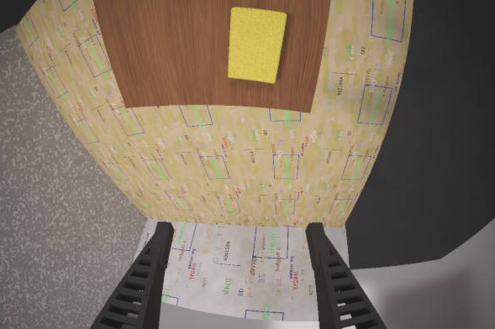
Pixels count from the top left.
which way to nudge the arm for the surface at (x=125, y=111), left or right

left

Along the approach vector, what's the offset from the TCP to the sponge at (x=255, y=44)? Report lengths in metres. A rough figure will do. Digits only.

0.24

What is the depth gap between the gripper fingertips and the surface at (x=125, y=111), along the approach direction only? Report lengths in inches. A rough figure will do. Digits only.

13

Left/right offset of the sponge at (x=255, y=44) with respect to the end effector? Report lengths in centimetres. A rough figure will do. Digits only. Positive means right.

+2

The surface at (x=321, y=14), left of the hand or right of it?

right

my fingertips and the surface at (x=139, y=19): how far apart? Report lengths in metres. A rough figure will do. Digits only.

0.35

